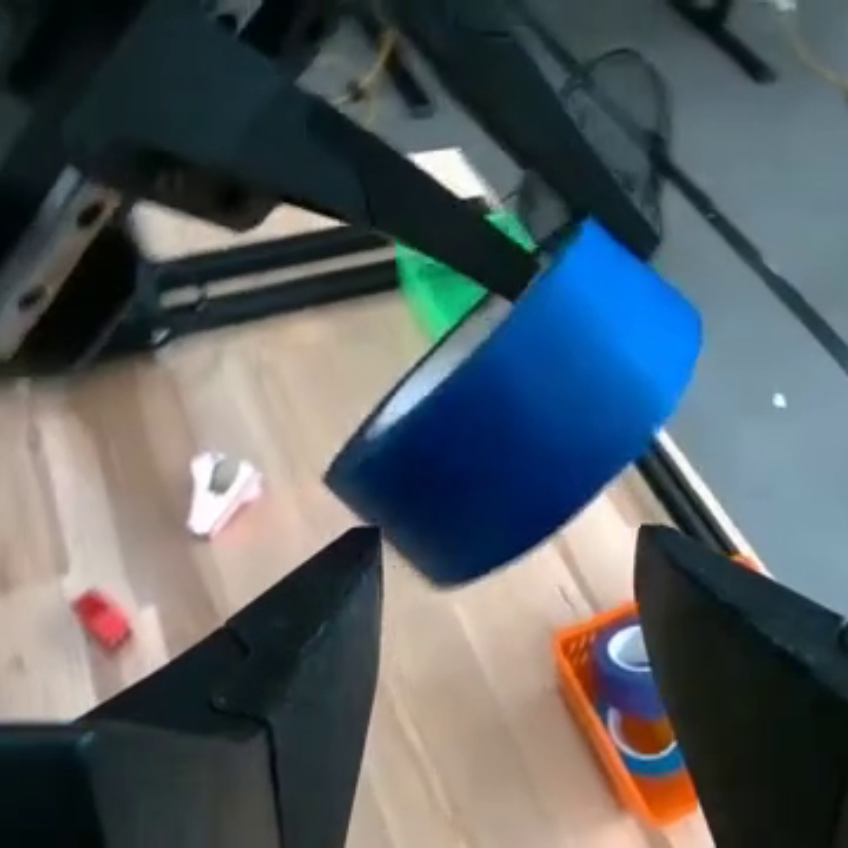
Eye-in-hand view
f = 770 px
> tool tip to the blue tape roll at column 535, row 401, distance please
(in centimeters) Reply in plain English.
The blue tape roll at column 535, row 401 is located 2.5 centimeters from the end effector's fingertips.
